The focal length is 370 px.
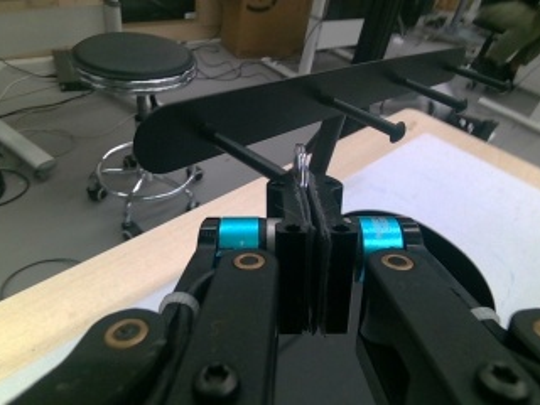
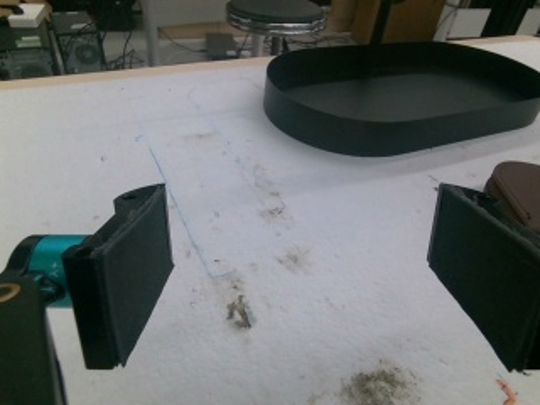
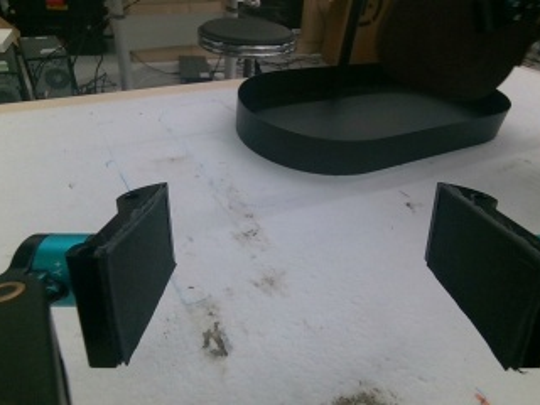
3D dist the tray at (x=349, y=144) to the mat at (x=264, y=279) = 0.13 metres
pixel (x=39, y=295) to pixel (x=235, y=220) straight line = 0.17 metres
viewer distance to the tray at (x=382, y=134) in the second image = 0.27 metres
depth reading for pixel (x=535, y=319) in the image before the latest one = 0.07 metres
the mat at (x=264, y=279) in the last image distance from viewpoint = 0.19 metres
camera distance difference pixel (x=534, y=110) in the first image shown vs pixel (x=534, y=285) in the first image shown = 2.14 metres
